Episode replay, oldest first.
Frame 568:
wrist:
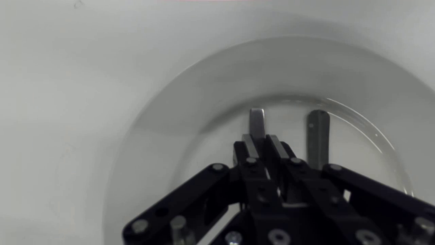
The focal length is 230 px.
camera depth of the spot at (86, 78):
192 millimeters.
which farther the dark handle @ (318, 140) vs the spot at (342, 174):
The dark handle @ (318, 140).
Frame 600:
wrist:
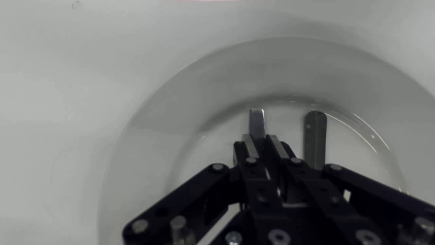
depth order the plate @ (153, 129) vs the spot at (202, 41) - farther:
The spot at (202, 41).
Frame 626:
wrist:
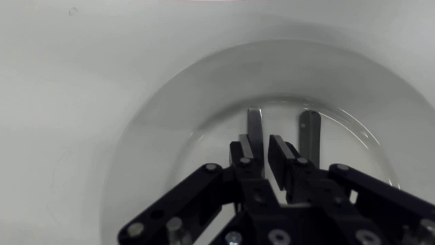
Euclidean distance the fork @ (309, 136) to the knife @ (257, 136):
40 millimeters.
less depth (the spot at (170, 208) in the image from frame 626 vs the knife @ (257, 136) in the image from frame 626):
The spot at (170, 208) in the image from frame 626.
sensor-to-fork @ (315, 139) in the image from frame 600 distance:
171 millimeters.
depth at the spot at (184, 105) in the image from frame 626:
170 millimeters.
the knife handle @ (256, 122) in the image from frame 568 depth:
172 millimeters.
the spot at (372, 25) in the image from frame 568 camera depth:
191 millimeters.
